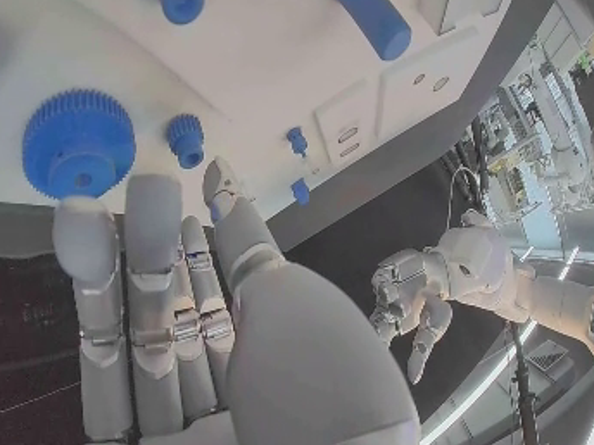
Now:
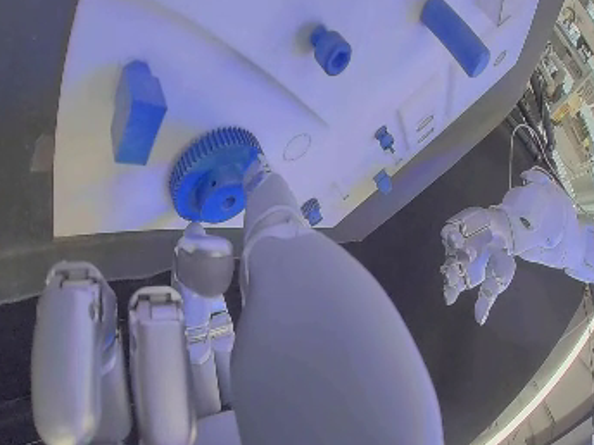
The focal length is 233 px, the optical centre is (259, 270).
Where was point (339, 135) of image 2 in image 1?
[236, 125]
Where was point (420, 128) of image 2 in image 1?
[342, 139]
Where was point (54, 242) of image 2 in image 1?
out of view
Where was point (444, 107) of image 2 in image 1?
[372, 124]
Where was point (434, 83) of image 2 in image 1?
[359, 90]
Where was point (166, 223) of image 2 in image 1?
[32, 198]
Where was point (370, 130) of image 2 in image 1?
[280, 129]
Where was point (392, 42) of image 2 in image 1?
[294, 12]
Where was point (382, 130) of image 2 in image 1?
[295, 131]
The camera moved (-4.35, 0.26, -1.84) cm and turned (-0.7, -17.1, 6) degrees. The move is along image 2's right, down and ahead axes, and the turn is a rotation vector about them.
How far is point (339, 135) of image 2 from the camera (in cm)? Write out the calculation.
In image 1: (236, 125)
Lens distortion: too large to triangulate
Depth by eye ≈ 16.8 cm
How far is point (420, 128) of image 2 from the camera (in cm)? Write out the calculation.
In image 1: (342, 139)
Lens distortion: too large to triangulate
Depth by eye ≈ 20.4 cm
